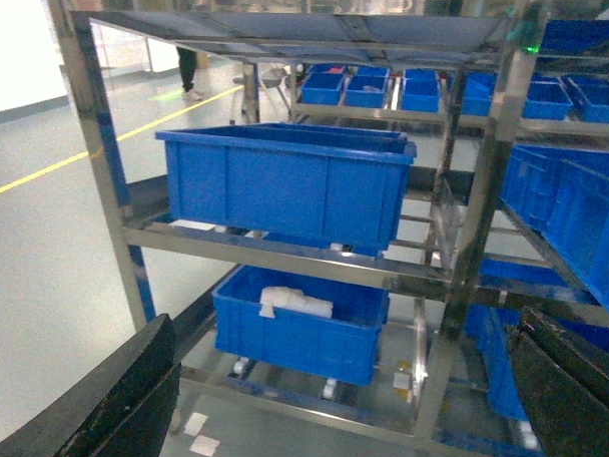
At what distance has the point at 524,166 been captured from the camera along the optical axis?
102.7 centimetres

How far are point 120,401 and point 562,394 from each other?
0.09 meters

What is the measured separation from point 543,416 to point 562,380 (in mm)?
14

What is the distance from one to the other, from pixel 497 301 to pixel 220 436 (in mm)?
878

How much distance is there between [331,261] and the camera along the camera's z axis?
69.0cm

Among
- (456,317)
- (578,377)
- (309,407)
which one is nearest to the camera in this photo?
(578,377)

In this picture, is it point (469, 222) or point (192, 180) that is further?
point (192, 180)

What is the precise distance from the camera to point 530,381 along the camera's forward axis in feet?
0.30

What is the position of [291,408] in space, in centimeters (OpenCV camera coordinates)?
(-2.8, 41.3, 91.3)

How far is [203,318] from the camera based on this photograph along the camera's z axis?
3.984ft

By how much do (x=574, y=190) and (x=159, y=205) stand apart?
81.8 cm

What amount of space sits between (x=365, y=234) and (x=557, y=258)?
38.1 centimetres

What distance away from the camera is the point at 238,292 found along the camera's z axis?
1108 mm

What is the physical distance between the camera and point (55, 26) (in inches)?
25.13

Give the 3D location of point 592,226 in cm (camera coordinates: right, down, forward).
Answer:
(46.0, -0.2, 63.4)

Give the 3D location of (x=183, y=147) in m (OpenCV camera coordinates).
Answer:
(-0.224, -0.150, 0.759)

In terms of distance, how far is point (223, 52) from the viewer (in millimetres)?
1059

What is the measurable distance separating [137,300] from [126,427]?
2.871 feet

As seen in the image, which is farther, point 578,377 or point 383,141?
point 383,141

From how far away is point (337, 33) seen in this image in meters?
0.70

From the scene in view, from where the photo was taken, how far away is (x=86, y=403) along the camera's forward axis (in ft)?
0.23

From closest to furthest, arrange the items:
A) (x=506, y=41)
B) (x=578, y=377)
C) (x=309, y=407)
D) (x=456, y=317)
1. (x=578, y=377)
2. (x=506, y=41)
3. (x=456, y=317)
4. (x=309, y=407)
